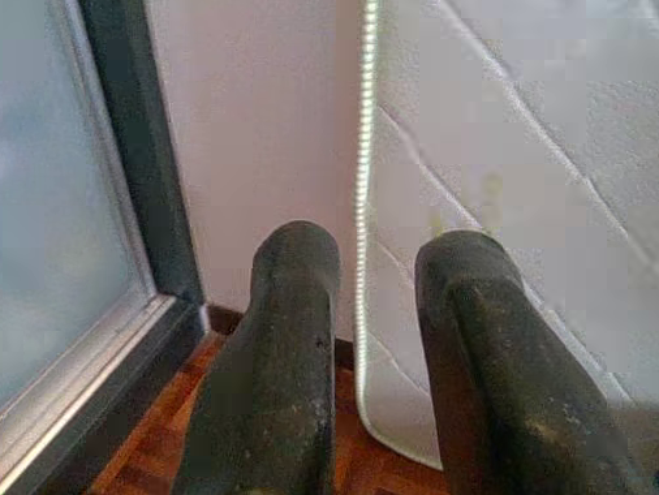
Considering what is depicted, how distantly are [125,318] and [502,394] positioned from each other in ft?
3.010

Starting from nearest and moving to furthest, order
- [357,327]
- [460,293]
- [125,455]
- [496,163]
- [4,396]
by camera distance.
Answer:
[460,293]
[496,163]
[357,327]
[4,396]
[125,455]

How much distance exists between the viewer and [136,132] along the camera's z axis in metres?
0.740

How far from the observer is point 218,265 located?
2.972 feet

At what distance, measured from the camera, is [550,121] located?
1.368 ft

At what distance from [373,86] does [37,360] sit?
0.645m

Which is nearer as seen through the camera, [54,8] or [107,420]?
[54,8]

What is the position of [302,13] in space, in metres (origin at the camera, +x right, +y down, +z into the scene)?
(-0.029, -0.257, 0.570)

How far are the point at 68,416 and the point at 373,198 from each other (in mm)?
569

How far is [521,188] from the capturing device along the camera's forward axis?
1.518 ft

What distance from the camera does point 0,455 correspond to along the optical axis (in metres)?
0.720

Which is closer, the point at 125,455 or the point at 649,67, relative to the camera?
the point at 649,67

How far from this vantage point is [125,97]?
706mm

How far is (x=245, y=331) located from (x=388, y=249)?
19.61 inches

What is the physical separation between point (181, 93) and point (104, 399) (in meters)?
0.475

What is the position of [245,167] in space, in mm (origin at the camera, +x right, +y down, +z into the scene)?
(-118, -113, 748)

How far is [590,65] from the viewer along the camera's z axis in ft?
1.249

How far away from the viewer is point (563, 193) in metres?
0.450

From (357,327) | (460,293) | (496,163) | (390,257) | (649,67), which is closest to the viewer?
(460,293)

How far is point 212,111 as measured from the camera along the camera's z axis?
709 millimetres

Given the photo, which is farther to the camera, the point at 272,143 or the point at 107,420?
the point at 107,420

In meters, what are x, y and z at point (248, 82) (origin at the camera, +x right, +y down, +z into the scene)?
(-0.102, -0.207, 0.657)

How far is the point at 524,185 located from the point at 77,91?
0.586 metres
